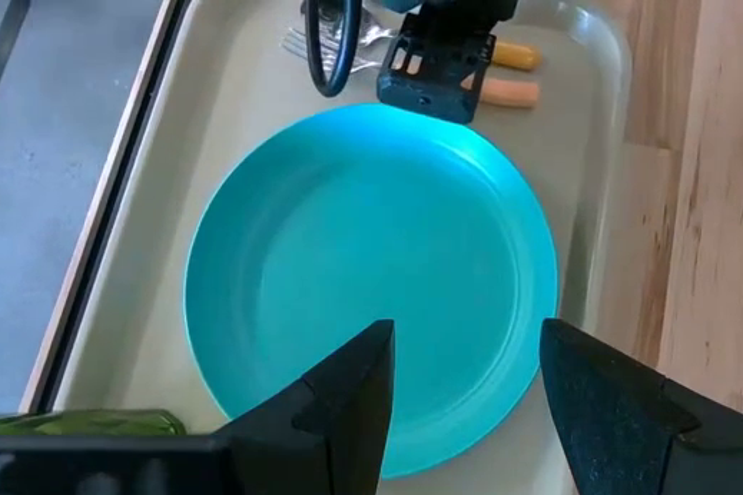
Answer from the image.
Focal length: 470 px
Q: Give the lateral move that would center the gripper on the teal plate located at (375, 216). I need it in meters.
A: Left 0.052 meters.
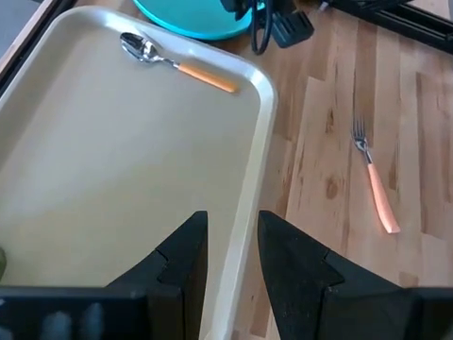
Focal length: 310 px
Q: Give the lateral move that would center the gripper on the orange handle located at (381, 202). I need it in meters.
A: Right 0.255 meters.
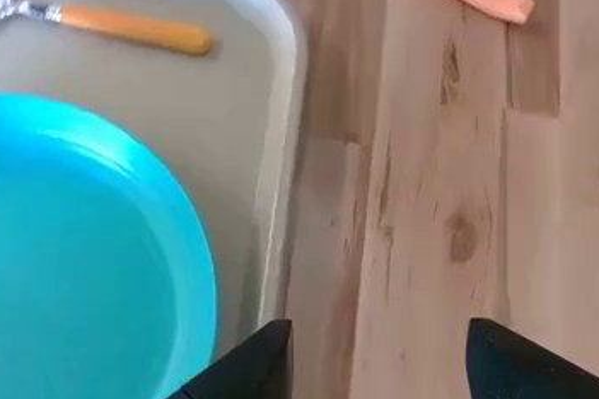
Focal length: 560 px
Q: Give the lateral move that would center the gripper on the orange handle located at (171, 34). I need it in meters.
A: Left 0.121 meters.
